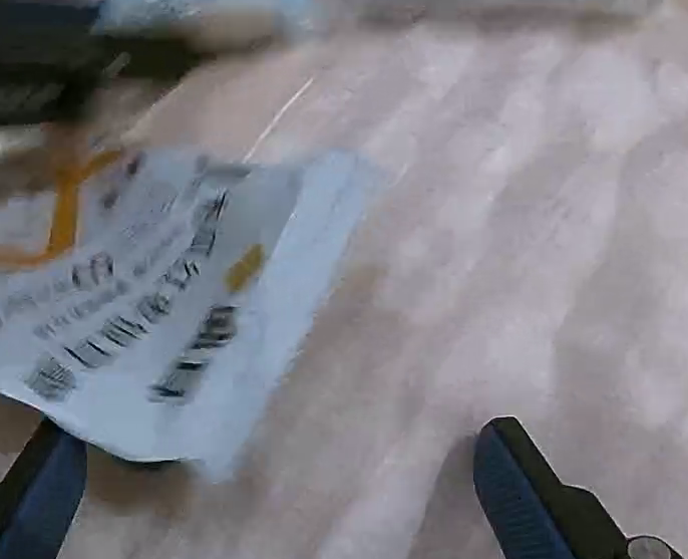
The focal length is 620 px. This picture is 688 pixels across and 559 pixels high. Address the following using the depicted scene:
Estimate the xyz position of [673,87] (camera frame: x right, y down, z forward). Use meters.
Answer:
(0.097, -0.054, 0.155)

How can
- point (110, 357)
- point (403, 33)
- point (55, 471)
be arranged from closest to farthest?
point (55, 471) → point (110, 357) → point (403, 33)

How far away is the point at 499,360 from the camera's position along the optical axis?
12.9cm

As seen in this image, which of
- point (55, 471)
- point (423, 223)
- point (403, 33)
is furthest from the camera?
point (403, 33)

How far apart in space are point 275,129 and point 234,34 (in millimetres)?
44

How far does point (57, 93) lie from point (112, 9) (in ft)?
0.26

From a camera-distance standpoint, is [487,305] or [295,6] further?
[295,6]

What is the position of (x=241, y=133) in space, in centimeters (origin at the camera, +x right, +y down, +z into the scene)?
(-3.1, -4.4, 18.3)

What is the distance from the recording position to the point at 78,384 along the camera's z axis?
0.11 m

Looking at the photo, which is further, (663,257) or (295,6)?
(295,6)

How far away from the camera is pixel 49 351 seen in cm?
11.9

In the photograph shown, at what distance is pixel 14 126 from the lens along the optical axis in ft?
0.42

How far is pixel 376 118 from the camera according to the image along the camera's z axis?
0.17m

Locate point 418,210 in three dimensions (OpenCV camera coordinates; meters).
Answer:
(0.019, -0.017, 0.154)

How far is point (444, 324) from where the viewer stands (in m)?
0.14

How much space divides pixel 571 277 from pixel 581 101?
57 mm

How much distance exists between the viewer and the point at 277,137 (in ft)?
0.59

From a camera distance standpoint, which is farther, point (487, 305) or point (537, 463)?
point (487, 305)

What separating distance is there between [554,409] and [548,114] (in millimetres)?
83

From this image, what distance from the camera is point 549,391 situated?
12.2 centimetres

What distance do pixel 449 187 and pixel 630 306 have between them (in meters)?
0.06

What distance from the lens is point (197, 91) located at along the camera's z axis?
0.20 metres

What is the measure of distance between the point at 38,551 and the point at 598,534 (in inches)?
3.36
